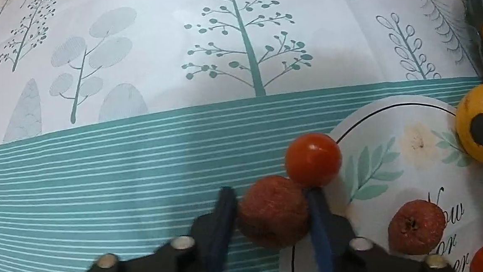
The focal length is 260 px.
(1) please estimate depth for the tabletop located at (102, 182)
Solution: roughly 12.3 cm
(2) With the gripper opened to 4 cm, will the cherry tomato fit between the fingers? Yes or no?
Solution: yes
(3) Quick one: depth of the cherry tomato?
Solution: roughly 11.2 cm
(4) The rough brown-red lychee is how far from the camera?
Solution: roughly 10.3 cm
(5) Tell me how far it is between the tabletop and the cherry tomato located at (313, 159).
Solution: roughly 11.6 cm
